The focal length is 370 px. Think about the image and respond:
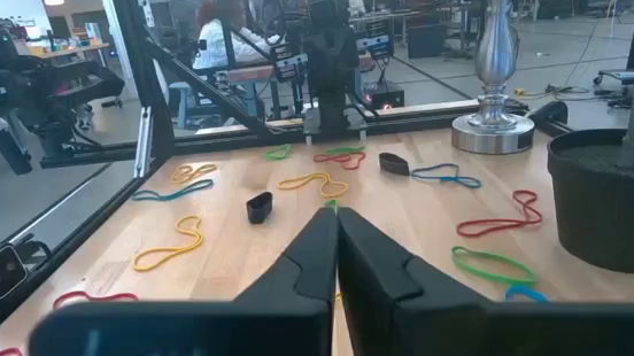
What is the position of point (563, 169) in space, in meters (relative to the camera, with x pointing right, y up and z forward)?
(0.215, 0.008, 0.335)

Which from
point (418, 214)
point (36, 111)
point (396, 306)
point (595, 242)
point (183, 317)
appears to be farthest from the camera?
point (36, 111)

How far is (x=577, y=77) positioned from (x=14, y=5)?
604.9 cm

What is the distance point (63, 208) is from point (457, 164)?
292.3 centimetres

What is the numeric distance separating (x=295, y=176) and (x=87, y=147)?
1.676 feet

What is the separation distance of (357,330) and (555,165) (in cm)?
33.4

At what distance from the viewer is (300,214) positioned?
493mm

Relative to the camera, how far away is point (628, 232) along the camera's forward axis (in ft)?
1.04

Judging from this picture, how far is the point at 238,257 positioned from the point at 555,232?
33.6 centimetres

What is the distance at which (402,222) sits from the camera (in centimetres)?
45.0

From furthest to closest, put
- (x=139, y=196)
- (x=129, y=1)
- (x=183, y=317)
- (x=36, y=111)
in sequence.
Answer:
1. (x=36, y=111)
2. (x=129, y=1)
3. (x=139, y=196)
4. (x=183, y=317)

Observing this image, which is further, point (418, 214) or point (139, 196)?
point (139, 196)

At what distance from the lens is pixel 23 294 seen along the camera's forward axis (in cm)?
38.7

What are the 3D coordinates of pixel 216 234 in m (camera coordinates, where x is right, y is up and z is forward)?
(-0.125, -0.070, 0.465)

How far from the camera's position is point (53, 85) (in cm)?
69.1

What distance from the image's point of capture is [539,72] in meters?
4.41

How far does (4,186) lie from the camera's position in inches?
125.36

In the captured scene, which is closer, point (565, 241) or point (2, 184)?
point (565, 241)

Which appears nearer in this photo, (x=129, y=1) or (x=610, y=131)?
(x=610, y=131)

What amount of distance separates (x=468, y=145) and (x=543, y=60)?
4.84 meters

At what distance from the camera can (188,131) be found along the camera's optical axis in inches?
35.06

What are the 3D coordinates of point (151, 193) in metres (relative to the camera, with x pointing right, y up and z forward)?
(-0.271, -0.025, 0.603)

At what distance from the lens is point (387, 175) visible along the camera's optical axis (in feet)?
1.88
